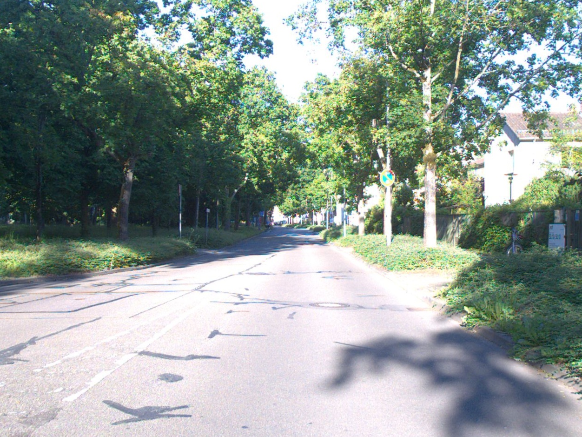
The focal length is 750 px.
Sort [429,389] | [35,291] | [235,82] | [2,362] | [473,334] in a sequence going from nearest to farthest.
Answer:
[429,389], [2,362], [473,334], [35,291], [235,82]

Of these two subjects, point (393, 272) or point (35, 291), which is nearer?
point (35, 291)

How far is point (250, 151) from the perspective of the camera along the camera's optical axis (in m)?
64.5

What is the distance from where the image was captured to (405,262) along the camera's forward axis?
73.9 ft

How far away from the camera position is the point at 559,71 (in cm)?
2348

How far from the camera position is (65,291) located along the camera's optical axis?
17.3 metres

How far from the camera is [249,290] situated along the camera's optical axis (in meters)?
16.6

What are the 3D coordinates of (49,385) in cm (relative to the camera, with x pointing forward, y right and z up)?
(677, -216, -142)

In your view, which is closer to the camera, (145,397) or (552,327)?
(145,397)

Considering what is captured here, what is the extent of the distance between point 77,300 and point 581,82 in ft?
55.2

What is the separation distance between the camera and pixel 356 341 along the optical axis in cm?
979

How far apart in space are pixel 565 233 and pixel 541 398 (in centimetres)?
1710

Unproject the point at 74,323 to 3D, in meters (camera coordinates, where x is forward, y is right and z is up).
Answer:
(11.23, -3.22, -1.48)

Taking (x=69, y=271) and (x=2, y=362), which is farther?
(x=69, y=271)

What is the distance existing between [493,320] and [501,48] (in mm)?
14186

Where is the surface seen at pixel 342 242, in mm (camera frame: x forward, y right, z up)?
(46527, 3199, -1408)

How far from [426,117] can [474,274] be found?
1145 centimetres

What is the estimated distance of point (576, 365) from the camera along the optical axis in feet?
24.6

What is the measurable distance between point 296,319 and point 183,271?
1307cm

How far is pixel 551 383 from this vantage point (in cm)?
727

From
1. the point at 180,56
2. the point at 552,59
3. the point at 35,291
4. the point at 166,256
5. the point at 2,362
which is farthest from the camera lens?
the point at 180,56

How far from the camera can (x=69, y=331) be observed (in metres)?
10.3

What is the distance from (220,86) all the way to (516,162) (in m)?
22.1
